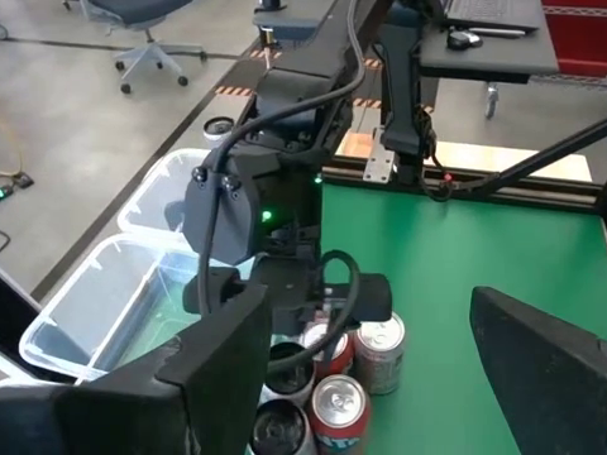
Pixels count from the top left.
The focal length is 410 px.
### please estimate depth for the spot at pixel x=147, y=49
I'd estimate 307.7cm.

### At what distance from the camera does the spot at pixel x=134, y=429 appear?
Close to 4.7cm.

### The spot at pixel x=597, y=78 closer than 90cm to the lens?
Nope

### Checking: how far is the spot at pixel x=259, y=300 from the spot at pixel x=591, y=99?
Close to 301.7cm.

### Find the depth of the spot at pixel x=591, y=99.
The spot at pixel x=591, y=99 sits about 238.5cm away.

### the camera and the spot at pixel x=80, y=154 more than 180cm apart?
Yep

